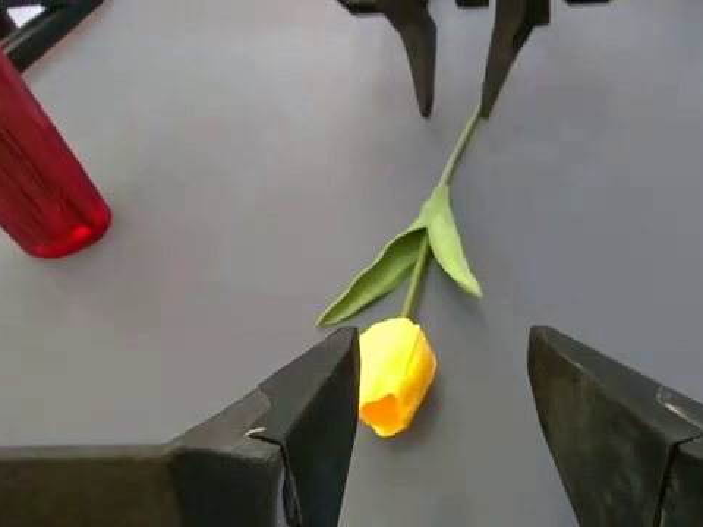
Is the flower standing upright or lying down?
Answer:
Lying down.
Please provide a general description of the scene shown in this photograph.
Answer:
A single flower with a yellow bloom, a green stem and green leaves lies on a plain grey surface. A red translucent vessel is partly visible at the left edge. Dark gripper fingers extend into view from the top and from the bottom corners.
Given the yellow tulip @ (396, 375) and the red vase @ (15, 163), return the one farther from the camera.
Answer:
red vase
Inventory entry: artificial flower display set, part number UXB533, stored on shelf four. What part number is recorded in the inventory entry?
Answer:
The recorded part number is UXB533.
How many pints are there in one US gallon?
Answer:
There are eight US pints in one US gallon.
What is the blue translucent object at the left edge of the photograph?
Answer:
It is red, not blue; it resembles a vase or tumbler.
